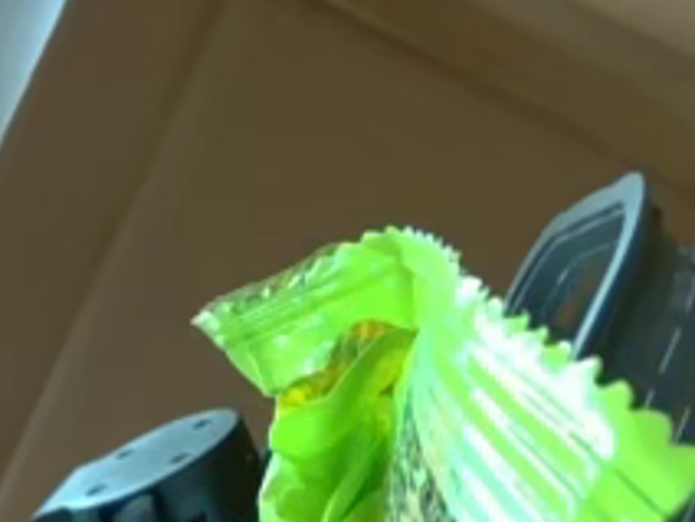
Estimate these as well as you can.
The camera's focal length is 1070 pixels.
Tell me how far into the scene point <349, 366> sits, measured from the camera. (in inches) 4 inches
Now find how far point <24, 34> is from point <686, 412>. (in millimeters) 2139 millimeters
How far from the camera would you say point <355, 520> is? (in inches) 4 inches
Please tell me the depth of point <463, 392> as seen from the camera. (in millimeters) 88 millimeters
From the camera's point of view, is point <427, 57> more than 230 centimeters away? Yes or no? no
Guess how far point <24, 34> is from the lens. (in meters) 2.41 meters
